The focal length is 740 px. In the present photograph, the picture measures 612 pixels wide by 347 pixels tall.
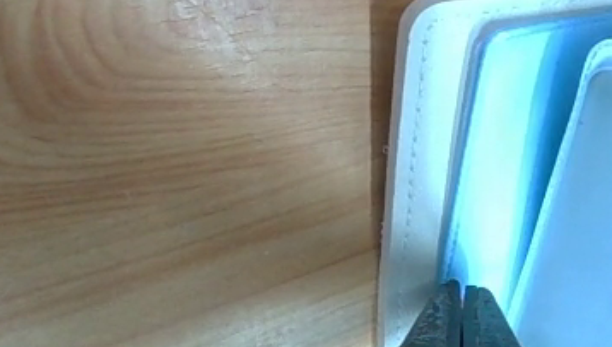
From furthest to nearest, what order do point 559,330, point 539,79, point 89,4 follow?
point 559,330
point 539,79
point 89,4

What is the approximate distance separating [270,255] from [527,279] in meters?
0.053

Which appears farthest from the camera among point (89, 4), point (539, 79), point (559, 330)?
point (559, 330)

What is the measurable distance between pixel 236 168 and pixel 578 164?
59 millimetres

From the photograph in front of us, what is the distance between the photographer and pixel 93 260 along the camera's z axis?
11.3 centimetres

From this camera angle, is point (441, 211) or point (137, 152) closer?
point (137, 152)

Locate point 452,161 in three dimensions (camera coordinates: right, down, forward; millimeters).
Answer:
(26, -2, 128)

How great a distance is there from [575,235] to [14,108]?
9.6 cm

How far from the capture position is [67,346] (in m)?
0.118

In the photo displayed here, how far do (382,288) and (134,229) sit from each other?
4.8 cm

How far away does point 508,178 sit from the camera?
0.440 feet

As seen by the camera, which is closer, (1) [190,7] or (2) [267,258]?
(1) [190,7]

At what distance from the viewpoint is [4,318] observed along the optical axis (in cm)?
11.2

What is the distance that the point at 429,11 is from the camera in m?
0.115

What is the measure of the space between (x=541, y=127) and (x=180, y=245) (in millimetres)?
65

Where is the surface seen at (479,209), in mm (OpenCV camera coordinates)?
(32, 7, 135)

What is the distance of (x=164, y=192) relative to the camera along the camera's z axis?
0.113m

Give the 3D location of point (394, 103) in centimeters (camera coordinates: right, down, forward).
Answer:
(1.5, -1.1, 12.2)

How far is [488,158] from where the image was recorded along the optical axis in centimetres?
13.0

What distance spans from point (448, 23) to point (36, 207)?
0.212 feet

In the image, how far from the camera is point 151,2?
0.100 meters

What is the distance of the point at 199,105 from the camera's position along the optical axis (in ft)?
0.359
